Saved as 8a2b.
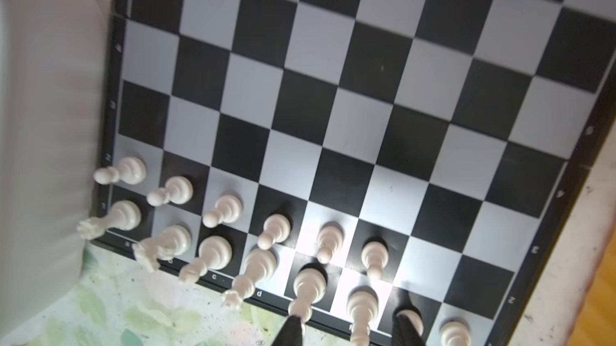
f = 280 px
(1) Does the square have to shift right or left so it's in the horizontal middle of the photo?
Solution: left
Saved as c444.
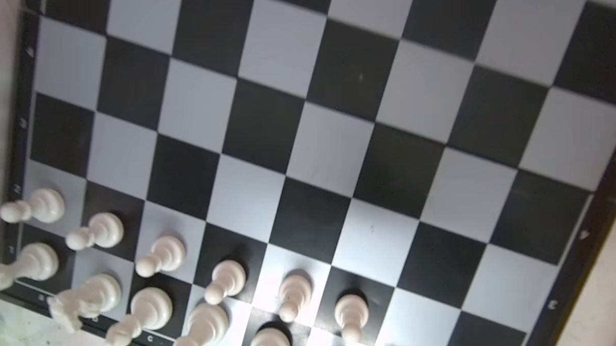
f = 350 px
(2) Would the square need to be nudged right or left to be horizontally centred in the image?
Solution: left
